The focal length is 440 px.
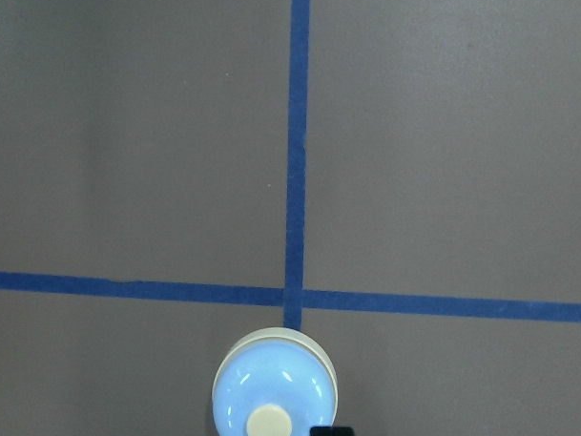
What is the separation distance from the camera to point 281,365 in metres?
0.208

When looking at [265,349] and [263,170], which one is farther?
[263,170]

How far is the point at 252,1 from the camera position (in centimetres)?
23.6

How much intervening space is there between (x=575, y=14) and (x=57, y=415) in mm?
354

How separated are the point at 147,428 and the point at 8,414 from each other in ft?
0.264

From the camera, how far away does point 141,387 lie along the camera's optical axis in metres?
0.244

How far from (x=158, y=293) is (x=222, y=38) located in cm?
14.3

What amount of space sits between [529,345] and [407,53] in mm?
166

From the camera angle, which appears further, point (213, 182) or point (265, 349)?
point (213, 182)

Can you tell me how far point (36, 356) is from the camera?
0.247 metres

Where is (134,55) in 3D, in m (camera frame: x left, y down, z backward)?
(0.086, -0.089, -0.241)

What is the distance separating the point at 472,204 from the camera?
231mm

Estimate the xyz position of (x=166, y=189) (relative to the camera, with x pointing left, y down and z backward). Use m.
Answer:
(0.068, -0.016, -0.241)

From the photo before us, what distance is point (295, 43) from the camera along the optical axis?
0.771 feet

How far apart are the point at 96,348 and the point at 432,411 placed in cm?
18.5

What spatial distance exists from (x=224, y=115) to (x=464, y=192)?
134 mm

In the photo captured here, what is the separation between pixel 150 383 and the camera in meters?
0.243

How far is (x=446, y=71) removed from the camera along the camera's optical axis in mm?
230

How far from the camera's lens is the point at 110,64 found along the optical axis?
0.242m

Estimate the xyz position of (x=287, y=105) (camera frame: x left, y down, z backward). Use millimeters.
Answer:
(2, -61, -236)
